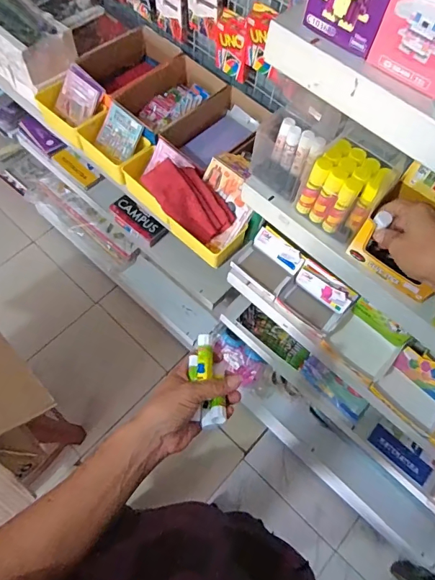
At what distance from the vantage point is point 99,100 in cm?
98.0

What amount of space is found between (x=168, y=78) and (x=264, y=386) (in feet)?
3.009

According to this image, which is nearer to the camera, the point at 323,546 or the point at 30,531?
the point at 30,531

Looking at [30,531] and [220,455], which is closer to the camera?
[30,531]

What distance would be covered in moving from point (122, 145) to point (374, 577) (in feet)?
4.844

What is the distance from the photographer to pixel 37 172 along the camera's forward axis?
5.416ft

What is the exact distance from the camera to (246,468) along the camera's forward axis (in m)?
1.390

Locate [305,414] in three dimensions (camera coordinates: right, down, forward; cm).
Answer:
(27.3, 39.0, 126.9)

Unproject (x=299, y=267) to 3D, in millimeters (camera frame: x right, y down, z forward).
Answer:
(177, -49, 883)

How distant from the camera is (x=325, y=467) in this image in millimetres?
1302

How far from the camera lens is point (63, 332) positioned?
155.0cm

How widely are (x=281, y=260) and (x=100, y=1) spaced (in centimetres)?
92.9

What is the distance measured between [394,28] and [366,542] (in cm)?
144.8

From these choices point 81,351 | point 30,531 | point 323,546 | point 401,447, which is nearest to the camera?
point 30,531

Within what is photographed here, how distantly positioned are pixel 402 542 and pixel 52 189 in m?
1.691

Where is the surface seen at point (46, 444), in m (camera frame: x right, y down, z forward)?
(-0.523, 0.473, 1.246)

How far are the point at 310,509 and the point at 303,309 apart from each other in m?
0.835

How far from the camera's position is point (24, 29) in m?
1.039

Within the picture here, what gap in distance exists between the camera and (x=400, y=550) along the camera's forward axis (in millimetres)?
1285

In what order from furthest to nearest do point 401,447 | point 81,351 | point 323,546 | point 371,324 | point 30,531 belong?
point 81,351, point 323,546, point 401,447, point 371,324, point 30,531

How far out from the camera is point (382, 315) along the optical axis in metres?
0.823

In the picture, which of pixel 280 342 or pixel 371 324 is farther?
pixel 280 342

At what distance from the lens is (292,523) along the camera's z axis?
132.8 centimetres
